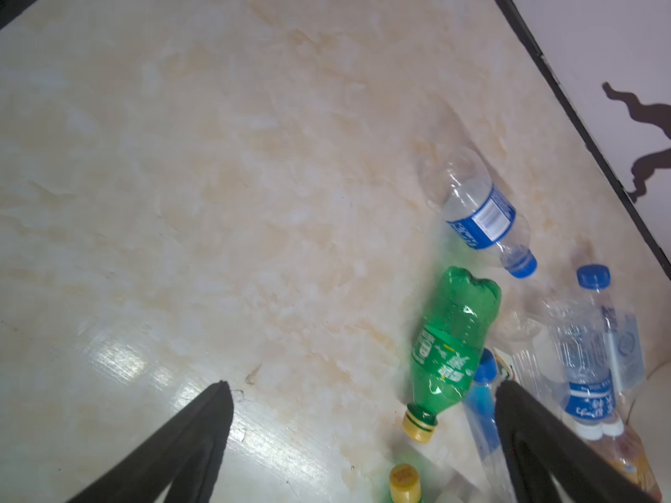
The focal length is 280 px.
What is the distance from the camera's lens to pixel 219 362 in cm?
26.3

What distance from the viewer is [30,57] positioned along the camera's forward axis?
216mm

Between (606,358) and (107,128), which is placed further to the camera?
(606,358)

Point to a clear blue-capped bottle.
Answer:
[476,213]

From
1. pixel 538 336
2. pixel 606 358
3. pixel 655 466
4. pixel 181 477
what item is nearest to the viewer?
pixel 181 477

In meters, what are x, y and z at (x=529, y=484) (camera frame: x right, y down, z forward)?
(0.055, 0.061, 0.077)

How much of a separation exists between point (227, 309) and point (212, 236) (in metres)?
0.062

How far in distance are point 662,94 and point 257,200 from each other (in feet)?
1.545

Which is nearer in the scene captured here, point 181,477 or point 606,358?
point 181,477

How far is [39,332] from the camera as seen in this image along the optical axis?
233mm

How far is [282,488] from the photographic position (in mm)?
286

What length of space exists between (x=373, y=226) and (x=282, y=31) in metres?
0.186

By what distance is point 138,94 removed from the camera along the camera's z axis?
9.13 inches

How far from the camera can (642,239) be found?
386 mm

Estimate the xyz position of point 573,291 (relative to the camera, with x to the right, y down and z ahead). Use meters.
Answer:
(0.310, 0.049, 0.339)

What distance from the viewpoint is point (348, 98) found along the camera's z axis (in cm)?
26.9

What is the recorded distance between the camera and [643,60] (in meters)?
0.276

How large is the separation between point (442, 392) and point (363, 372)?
79mm
